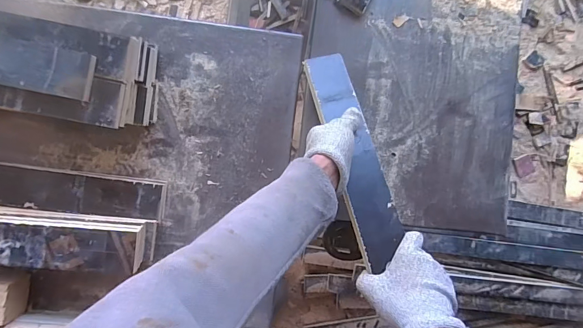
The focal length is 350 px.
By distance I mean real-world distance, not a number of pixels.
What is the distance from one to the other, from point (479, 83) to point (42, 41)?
69.6 centimetres

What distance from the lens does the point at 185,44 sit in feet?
1.946

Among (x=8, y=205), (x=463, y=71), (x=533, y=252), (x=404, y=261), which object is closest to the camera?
(x=404, y=261)

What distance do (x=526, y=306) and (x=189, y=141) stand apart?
149.3cm

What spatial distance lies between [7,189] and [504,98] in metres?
0.861

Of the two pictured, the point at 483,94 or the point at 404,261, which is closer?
the point at 404,261

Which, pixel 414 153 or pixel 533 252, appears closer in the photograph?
pixel 414 153

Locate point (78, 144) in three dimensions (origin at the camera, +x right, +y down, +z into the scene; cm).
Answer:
(-35.7, -3.3, 59.0)

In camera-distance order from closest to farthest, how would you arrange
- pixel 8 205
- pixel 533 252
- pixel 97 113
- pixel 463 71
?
pixel 97 113 → pixel 8 205 → pixel 463 71 → pixel 533 252

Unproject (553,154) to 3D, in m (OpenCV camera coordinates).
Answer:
(1.049, -0.039, 1.419)

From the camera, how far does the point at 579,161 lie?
1.432 metres

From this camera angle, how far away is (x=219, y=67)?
597 mm

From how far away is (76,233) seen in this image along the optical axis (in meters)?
0.513

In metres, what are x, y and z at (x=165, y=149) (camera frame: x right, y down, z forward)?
(-0.214, -0.026, 0.598)

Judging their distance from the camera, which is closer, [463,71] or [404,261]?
[404,261]

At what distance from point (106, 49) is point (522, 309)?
166.9 centimetres

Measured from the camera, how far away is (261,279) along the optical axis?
349 millimetres

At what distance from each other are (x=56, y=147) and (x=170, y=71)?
0.229 m

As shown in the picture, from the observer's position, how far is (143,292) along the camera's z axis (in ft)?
0.930

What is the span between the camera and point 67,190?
1.855ft

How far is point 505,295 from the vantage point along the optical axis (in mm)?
1393

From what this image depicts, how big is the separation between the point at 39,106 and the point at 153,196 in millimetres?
203

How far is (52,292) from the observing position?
0.600 metres
